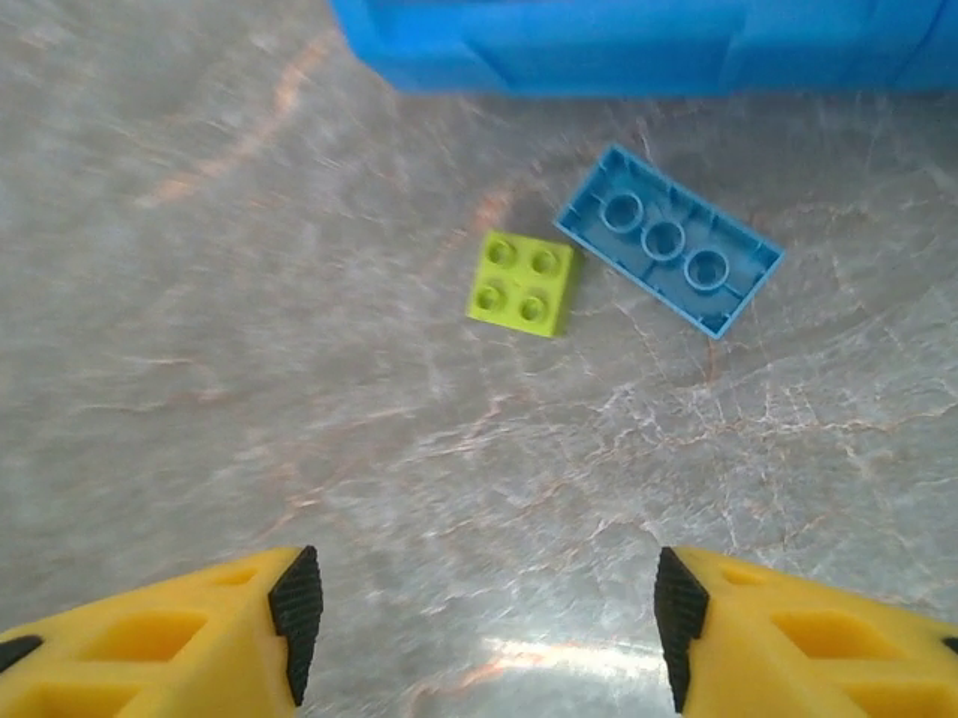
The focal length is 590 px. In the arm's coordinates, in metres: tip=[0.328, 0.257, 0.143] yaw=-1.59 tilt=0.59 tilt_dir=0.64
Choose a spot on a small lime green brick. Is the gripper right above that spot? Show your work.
Small lime green brick: at (523, 283)
Spot straight below the gripper: (620, 453)
Offset right in the picture ≈ -0.029 m
Offset up in the picture ≈ 0.060 m
Picture right, in the arm's axes = (cos(yaw), sin(yaw)) = (cos(-1.59), sin(-1.59)) = (-0.019, -1.000)
Picture up, in the arm's axes = (-sin(yaw), cos(yaw)) = (1.000, -0.019)
Move = offset right × picture right + offset up × picture up = -0.029 × (-0.019, -1.000) + 0.060 × (1.000, -0.019) = (0.061, 0.028) m
Target = tip + move = (0.328, 0.257) + (0.061, 0.028) = (0.389, 0.285) m
Length of the move = √(0.061² + 0.028²) = 0.067 m
Lined up (within 0.02 m)? 0.067 ≥ 0.02, so no
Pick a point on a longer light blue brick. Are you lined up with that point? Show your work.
Longer light blue brick: at (666, 240)
Spot straight below the gripper: (620, 453)
Offset right in the picture ≈ 0.018 m
Offset up in the picture ≈ 0.071 m
Picture right, in the arm's axes = (cos(yaw), sin(yaw)) = (cos(-1.59), sin(-1.59)) = (-0.019, -1.000)
Picture up, in the arm's axes = (-sin(yaw), cos(yaw)) = (1.000, -0.019)
Move = offset right × picture right + offset up × picture up = 0.018 × (-0.019, -1.000) + 0.071 × (1.000, -0.019) = (0.071, -0.019) m
Target = tip + move = (0.328, 0.257) + (0.071, -0.019) = (0.399, 0.238) m
Length of the move = √(0.071² + (-0.019)²) = 0.073 m
Lined up (within 0.02 m)? 0.073 ≥ 0.02, so no
